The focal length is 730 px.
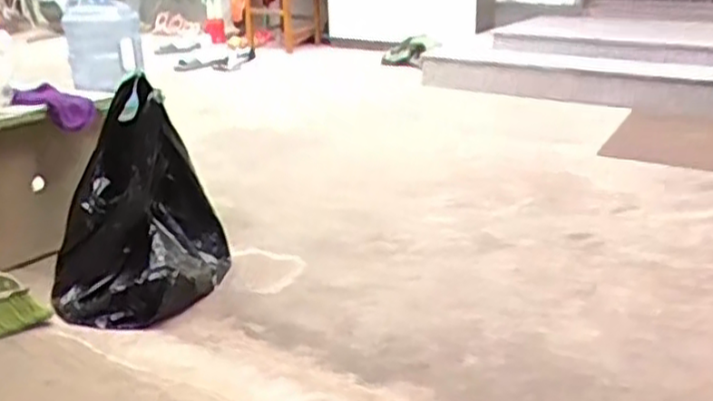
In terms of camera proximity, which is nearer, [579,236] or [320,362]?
[320,362]

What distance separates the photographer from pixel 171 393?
55.83 inches

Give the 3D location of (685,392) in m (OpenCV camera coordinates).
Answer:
(0.625, 0.364, 1.378)

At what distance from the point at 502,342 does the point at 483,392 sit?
0.664 ft

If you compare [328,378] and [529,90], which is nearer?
[328,378]

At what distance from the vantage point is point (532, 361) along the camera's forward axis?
150.7 centimetres

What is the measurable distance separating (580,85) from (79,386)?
2001 millimetres

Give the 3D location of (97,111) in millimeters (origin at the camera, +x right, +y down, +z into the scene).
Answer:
(-744, -257, 2084)

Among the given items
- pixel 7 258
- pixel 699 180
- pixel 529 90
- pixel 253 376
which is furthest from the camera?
pixel 529 90

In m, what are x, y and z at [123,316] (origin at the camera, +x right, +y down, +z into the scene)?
(-0.547, 0.272, 1.705)

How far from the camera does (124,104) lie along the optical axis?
6.150 ft

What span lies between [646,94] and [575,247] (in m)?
0.910

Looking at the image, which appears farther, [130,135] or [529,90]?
[529,90]

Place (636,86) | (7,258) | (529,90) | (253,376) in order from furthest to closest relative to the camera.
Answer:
1. (529,90)
2. (636,86)
3. (7,258)
4. (253,376)

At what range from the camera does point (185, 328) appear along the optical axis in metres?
1.685

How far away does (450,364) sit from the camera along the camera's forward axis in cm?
151.2

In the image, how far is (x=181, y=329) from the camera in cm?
167.5

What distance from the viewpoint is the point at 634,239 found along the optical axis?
1.930 m

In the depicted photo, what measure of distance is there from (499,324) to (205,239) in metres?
0.826

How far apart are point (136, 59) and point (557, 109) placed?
151.9cm

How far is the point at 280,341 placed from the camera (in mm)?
1636

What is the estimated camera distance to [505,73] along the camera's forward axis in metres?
2.812

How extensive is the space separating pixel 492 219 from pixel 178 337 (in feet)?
3.129
